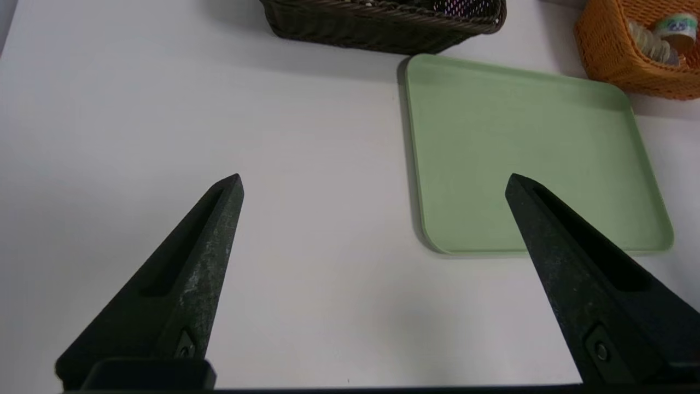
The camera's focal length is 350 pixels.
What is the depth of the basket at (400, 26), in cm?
39.9
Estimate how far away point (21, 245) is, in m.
0.303
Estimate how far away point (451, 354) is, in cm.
36.4
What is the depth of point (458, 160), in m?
0.438
